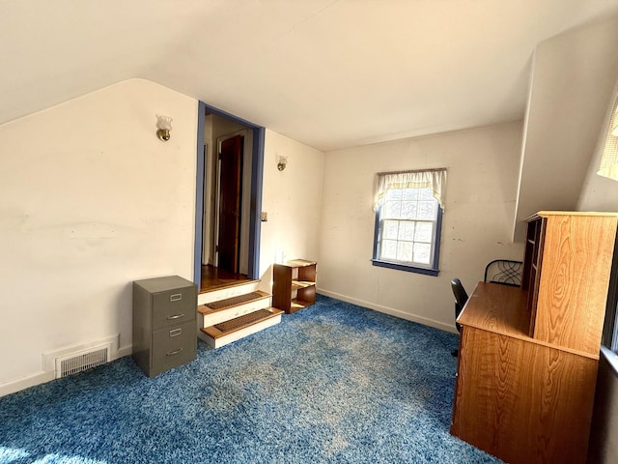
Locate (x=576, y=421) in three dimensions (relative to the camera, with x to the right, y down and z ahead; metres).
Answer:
(1.35, 0.96, 1.25)

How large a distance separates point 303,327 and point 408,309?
1454 millimetres

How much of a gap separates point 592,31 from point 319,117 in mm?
2021

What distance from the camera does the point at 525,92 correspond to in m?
2.04

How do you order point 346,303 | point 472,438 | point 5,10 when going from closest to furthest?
1. point 5,10
2. point 472,438
3. point 346,303

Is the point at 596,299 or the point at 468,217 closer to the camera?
the point at 596,299

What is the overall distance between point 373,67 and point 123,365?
120 inches

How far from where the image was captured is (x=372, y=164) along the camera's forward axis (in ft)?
12.0

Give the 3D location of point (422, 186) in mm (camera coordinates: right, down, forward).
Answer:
(1445, -584, 3166)

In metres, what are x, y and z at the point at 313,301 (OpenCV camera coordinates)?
(0.07, 1.04, 3.73)

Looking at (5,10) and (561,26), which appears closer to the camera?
(5,10)

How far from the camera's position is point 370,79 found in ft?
6.49

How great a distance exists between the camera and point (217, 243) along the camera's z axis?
397 centimetres

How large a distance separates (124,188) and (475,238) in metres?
3.60

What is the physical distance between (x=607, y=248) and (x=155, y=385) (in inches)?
112

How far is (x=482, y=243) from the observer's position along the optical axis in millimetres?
2844

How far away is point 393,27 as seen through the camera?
1.43 metres

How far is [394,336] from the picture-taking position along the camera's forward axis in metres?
2.80

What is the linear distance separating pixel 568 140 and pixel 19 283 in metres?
3.86

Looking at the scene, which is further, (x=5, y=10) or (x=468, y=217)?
(x=468, y=217)

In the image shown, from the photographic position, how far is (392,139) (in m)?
3.40

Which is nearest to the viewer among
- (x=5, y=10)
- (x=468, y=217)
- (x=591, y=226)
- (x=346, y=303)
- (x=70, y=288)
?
(x=5, y=10)

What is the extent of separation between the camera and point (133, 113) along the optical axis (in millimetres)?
2096
